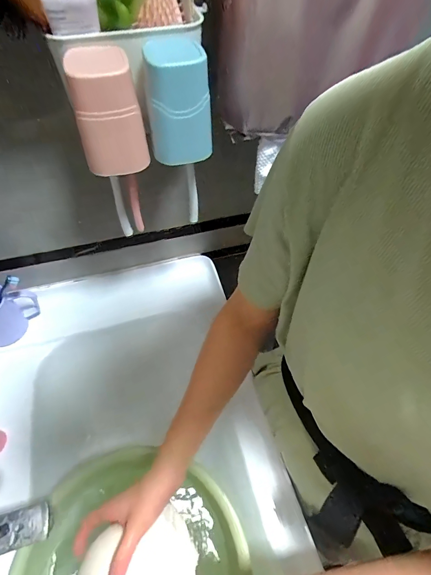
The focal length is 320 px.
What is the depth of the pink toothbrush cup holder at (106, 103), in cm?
31.6
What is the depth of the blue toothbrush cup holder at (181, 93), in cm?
33.0
